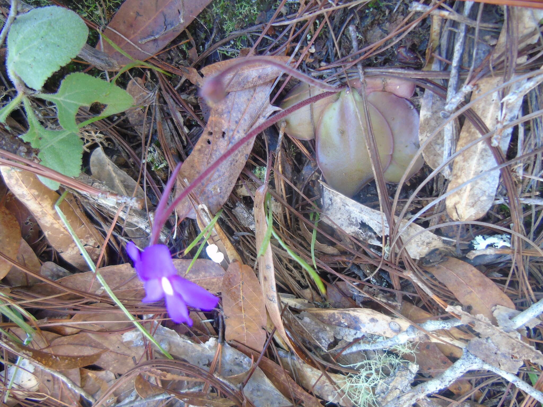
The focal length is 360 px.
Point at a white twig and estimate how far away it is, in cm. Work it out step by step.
Pixel: (406, 335)
Edge pixels: (344, 352), (462, 322)
Size in the image = sqrt((462 - 344)^2 + (352 - 322)^2) = 122 px
Actual size: about 4.9 cm
Distance = focal length * actual size / size in the image = 360 * 4.9 / 122 = 14.5 cm
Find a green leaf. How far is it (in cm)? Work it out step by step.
Pixel: (86, 96)
Edge pixels: (36, 95), (129, 94)
Size in the image = sqrt((129 - 36)^2 + (95 - 94)^2) = 93 px
Actual size: about 3.3 cm
Distance = focal length * actual size / size in the image = 360 * 3.3 / 93 = 12.8 cm
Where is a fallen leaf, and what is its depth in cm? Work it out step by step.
Pixel: (267, 266)
Edge pixels: (256, 190), (287, 343)
Size in the image = sqrt((287 - 256)^2 + (343 - 190)^2) = 156 px
Actual size: about 6.3 cm
Distance = focal length * actual size / size in the image = 360 * 6.3 / 156 = 14.5 cm
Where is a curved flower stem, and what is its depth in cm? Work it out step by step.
Pixel: (240, 144)
Edge pixels: (155, 222), (334, 92)
Size in the image = sqrt((334 - 155)^2 + (222 - 92)^2) = 221 px
Actual size: about 6.5 cm
Distance = focal length * actual size / size in the image = 360 * 6.5 / 221 = 10.6 cm
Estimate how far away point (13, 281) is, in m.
0.17
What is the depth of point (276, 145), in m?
0.15
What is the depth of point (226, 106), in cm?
14.9
